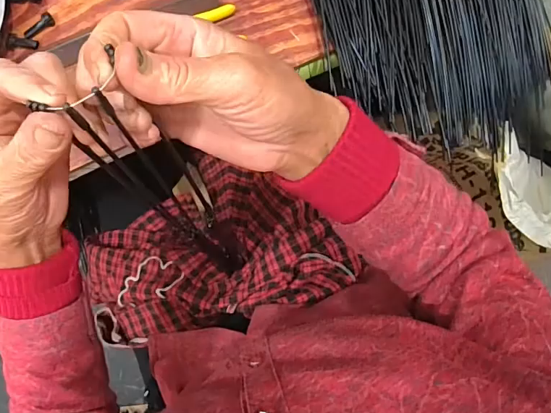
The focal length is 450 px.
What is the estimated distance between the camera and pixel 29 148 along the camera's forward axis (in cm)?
17.2

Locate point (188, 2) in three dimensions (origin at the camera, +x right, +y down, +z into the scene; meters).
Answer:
(-0.085, -0.216, 0.430)

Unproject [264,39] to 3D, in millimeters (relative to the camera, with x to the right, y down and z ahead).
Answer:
(-7, -172, 443)

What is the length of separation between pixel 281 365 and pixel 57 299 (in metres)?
0.170

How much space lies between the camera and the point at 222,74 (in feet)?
0.625

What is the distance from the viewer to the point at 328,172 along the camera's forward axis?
26.4 cm

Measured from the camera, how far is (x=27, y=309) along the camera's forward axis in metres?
0.262

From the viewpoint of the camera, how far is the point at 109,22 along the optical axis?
0.184m

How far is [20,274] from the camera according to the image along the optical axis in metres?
0.247

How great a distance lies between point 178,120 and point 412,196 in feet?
0.540

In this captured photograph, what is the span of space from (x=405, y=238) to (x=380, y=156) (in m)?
0.071

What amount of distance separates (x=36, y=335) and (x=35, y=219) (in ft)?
0.357

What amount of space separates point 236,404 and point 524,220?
0.373 m

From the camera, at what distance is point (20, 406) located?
294mm

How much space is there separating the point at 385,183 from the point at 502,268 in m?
0.116

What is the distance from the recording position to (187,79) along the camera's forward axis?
187 millimetres

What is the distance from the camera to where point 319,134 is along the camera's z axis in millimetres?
246

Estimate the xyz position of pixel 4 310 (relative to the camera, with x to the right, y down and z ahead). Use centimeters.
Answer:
(-17.8, 7.6, 25.6)
